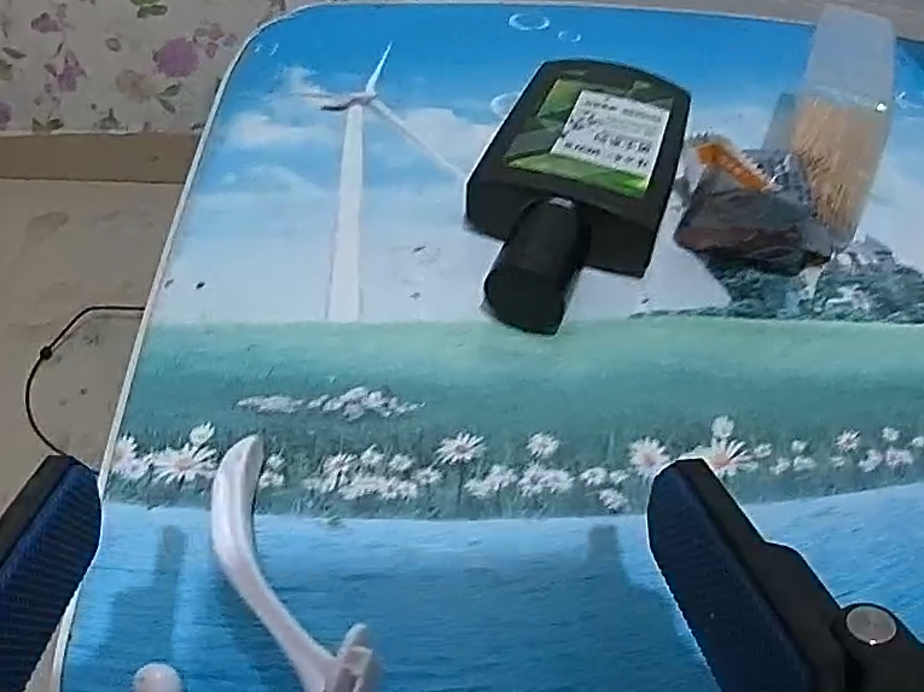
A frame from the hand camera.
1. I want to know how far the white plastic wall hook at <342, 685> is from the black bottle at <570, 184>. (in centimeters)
Close to 15.0 centimeters.
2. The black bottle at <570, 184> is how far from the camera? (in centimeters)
Around 21.2 centimeters.
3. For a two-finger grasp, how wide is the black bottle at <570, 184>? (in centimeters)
Maybe 5.8 centimeters.
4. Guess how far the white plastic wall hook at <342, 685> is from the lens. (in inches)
About 4.9 inches.
